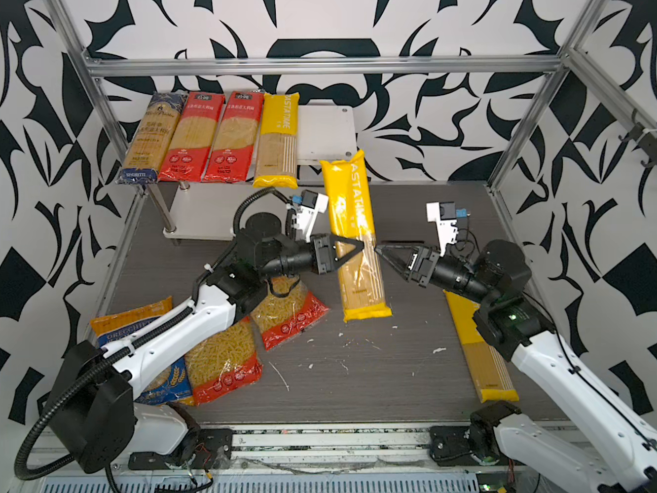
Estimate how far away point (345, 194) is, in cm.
67.3
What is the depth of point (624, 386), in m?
0.79
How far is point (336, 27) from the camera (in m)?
0.90
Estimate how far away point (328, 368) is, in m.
0.86
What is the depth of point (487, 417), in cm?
67.1
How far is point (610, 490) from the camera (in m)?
0.46
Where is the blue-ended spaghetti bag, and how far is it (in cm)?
(149, 142), 80.1 cm
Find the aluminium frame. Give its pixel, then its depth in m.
(101, 66), 0.946 m
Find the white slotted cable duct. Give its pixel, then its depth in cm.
(438, 485), 72.0 cm
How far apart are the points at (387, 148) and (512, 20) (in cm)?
44.9
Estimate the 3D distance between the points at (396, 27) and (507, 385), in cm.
86.1
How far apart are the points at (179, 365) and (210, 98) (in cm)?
62.6
